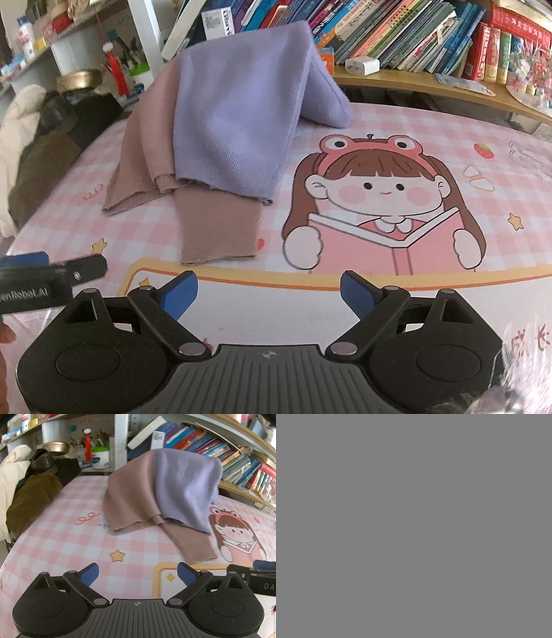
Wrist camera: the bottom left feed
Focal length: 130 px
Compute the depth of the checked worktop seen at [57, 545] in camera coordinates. 21.9cm
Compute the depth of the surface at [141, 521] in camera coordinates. 26.4cm
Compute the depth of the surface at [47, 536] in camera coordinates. 23.1cm
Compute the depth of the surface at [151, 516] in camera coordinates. 26.1cm
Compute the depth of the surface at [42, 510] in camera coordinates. 27.9cm
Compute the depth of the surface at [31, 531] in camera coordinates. 23.5cm
